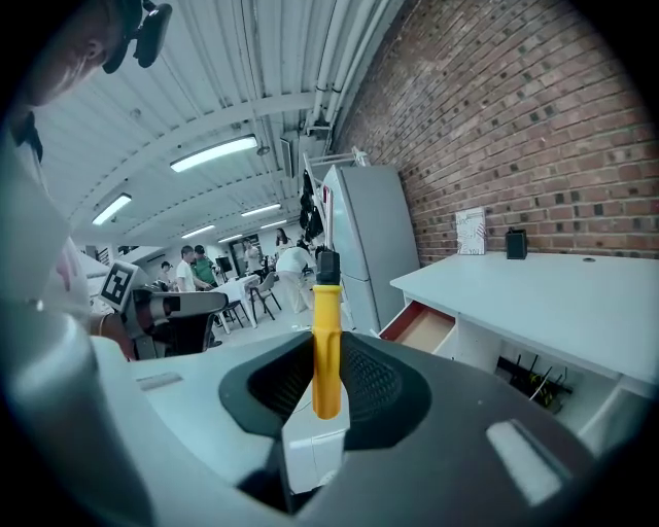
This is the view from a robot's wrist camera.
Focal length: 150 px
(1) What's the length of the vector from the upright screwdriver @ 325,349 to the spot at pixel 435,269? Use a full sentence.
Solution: As the crow flies, the upright screwdriver @ 325,349 to the spot at pixel 435,269 is 85 cm.
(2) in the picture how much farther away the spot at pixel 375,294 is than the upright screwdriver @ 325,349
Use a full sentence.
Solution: The difference in camera distance, the spot at pixel 375,294 minus the upright screwdriver @ 325,349, is 102 cm.
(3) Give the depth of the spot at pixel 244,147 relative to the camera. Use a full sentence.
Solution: The camera's distance to the spot at pixel 244,147 comes out to 159 cm.
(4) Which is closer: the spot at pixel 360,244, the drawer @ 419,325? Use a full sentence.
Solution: Between the spot at pixel 360,244 and the drawer @ 419,325, the lens is nearest to the drawer @ 419,325.
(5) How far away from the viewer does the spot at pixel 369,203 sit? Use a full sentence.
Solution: From the viewpoint of this photo, the spot at pixel 369,203 is 107 cm away.
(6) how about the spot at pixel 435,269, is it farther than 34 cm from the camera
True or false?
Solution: True
